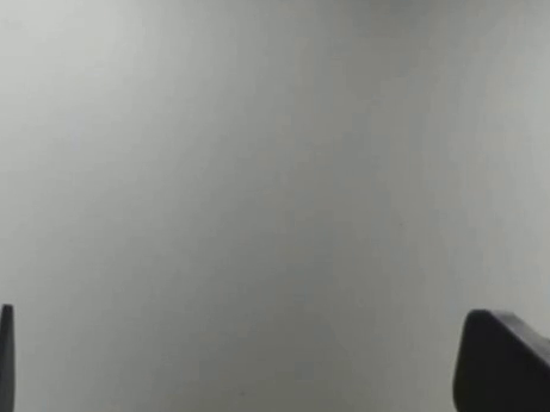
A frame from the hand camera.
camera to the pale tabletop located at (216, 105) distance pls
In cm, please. 43.5
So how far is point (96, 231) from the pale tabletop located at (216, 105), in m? 0.094
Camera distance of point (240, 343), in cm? 46.7
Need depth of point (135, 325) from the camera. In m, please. 0.454
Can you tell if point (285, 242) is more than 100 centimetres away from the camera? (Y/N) N.
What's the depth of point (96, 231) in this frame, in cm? 43.9
